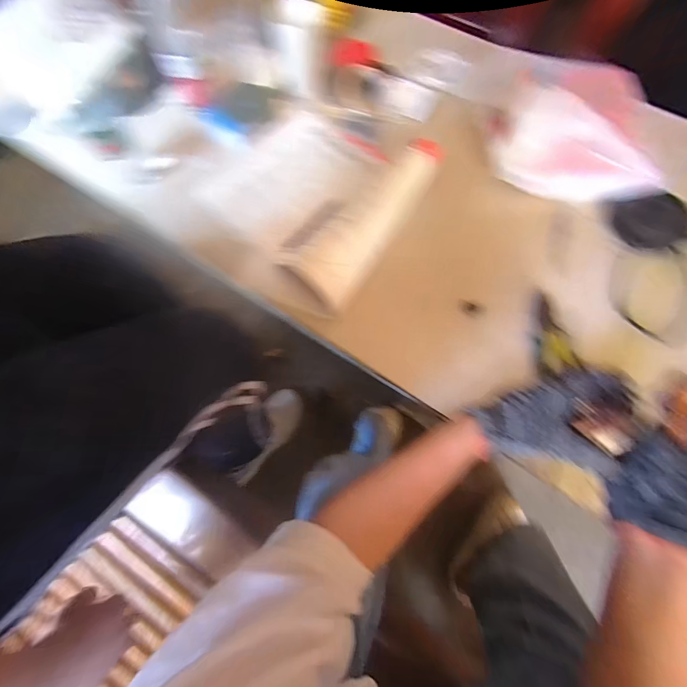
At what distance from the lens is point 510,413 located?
0.312 metres

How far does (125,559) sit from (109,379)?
14.99 inches

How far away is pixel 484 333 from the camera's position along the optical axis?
49.8 cm

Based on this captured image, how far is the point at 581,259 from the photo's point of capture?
523 millimetres

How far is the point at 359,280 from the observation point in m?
0.485

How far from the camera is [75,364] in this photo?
0.313m

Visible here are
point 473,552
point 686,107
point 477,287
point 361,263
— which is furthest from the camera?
point 686,107

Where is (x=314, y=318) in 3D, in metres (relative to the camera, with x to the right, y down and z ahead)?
(-0.045, -0.039, 0.503)

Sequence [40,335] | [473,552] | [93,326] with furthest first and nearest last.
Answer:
1. [473,552]
2. [93,326]
3. [40,335]

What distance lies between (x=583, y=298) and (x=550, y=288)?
52 mm

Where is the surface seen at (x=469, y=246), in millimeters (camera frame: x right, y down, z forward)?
(222, -171, 565)

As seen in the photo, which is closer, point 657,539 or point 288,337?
point 657,539

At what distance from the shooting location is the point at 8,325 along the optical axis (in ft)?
0.824

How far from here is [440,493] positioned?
324 millimetres

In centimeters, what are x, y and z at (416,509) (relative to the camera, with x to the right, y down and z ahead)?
(7.3, 16.7, 32.4)

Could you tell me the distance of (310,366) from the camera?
908mm

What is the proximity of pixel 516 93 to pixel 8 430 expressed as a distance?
31.89 inches

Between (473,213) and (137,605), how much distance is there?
34.45 inches

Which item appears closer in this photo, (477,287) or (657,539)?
(657,539)

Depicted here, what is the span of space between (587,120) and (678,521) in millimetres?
585

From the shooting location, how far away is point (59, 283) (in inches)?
11.29

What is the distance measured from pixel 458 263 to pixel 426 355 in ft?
0.582
